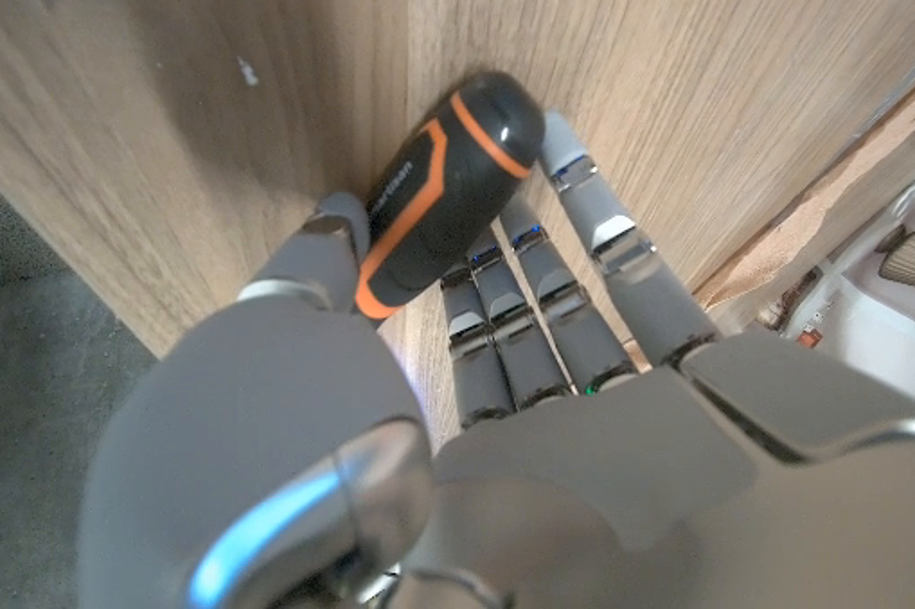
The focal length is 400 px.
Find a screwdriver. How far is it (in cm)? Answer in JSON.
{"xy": [457, 169], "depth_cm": 11.7}
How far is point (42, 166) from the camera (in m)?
0.10
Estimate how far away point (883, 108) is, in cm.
29.0
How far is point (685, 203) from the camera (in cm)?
26.8
